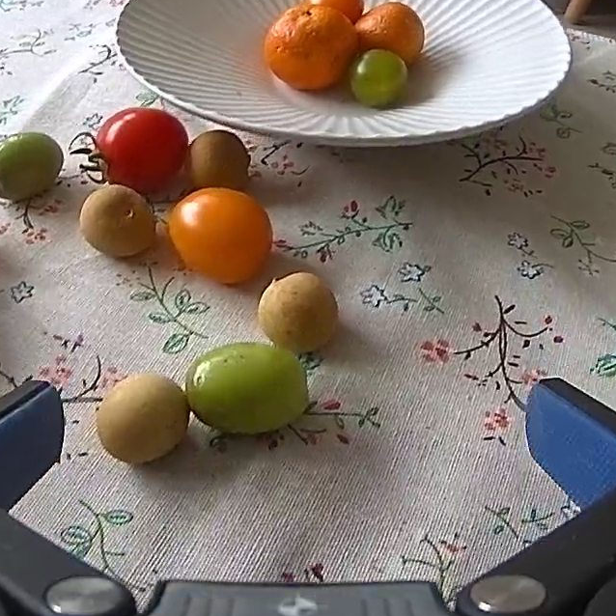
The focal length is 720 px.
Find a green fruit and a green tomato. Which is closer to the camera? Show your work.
Green fruit: pixel (243, 388), depth: about 19.4 cm
Green tomato: pixel (378, 74), depth: about 31.6 cm
Depths: 19.4 < 31.6
Closer: green fruit
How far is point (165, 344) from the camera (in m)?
0.233
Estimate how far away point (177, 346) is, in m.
0.232
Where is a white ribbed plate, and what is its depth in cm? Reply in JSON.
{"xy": [190, 35], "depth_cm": 34.2}
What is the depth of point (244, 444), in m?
0.204
